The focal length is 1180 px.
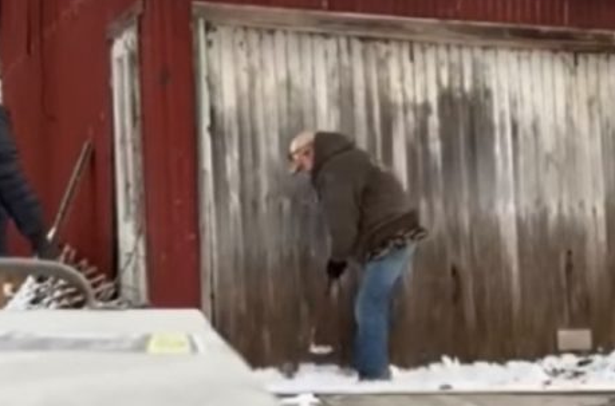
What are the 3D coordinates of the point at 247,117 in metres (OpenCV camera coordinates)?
(-0.39, -0.55, 7.67)

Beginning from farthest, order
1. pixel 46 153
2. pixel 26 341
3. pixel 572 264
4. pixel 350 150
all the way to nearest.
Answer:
pixel 46 153 > pixel 572 264 > pixel 350 150 > pixel 26 341

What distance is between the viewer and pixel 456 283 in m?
8.22

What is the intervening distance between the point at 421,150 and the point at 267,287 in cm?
147

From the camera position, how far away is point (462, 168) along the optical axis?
8.26 meters

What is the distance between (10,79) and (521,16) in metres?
8.24

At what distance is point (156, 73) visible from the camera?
24.6ft

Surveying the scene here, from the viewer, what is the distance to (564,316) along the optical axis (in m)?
8.49

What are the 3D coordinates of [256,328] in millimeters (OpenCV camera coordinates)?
(-330, 816, 7647)

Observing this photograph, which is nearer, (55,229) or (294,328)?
(294,328)

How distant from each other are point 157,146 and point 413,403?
15.7 ft

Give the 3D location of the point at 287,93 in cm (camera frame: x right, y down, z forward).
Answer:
(-13, -72, 778)

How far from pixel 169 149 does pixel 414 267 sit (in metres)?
1.90

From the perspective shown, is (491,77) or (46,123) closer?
(491,77)

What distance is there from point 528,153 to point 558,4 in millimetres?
1092

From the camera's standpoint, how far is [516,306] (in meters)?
8.37

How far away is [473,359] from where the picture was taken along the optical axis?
27.1ft

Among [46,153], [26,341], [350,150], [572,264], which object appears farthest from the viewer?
[46,153]

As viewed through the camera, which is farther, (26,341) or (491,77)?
(491,77)

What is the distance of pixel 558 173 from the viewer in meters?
8.51

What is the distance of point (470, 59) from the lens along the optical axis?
832 centimetres

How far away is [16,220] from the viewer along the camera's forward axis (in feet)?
17.1

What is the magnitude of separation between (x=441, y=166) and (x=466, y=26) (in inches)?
38.7
